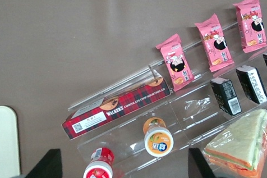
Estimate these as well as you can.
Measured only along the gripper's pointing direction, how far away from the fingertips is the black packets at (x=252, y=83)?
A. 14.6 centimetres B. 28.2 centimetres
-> B.
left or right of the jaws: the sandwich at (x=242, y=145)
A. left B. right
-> B.
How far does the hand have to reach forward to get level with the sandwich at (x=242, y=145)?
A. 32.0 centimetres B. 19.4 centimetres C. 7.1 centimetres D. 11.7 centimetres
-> B.
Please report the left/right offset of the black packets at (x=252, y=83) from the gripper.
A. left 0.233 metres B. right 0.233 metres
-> B.
